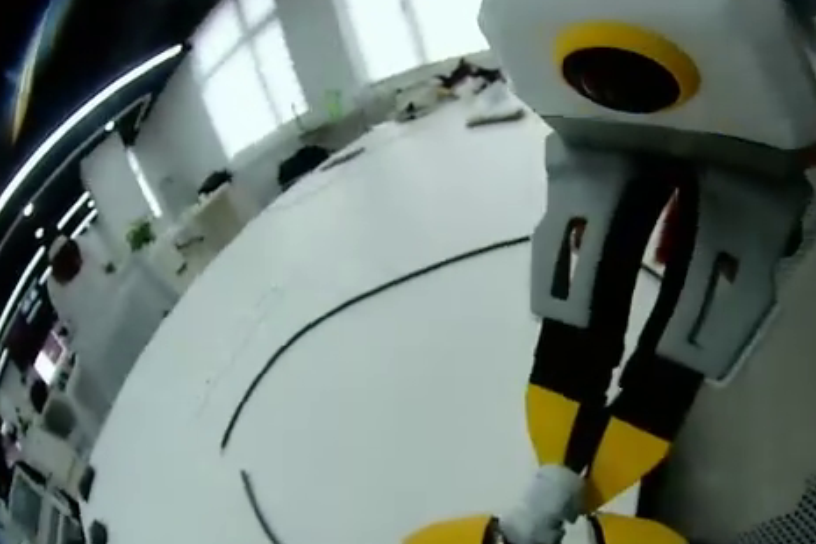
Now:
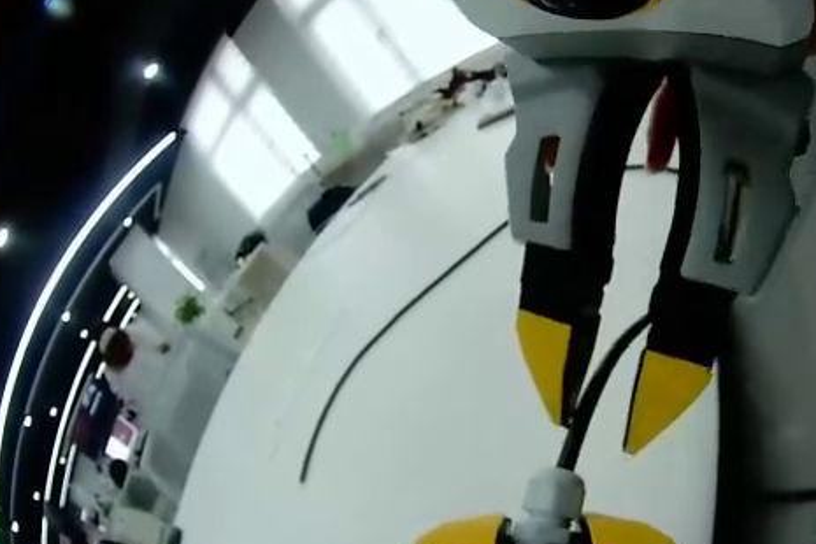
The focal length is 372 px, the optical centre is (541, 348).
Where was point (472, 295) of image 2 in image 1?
[426, 300]
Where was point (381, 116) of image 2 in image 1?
[378, 87]
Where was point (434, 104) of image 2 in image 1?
[431, 89]
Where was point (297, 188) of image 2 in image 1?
[277, 137]
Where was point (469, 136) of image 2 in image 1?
[456, 132]
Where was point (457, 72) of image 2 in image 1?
[463, 64]
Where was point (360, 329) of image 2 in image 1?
[306, 304]
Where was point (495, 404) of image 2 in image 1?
[431, 418]
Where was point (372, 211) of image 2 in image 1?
[343, 182]
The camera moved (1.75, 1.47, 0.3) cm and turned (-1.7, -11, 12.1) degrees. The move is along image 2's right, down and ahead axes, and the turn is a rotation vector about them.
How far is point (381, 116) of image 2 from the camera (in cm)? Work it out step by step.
Same point in image 1: (378, 87)
Lens distortion: too large to triangulate
Depth ~ 203.8 cm
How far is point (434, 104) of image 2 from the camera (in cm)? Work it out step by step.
Same point in image 1: (431, 89)
Lens distortion: too large to triangulate
Depth ~ 122.5 cm
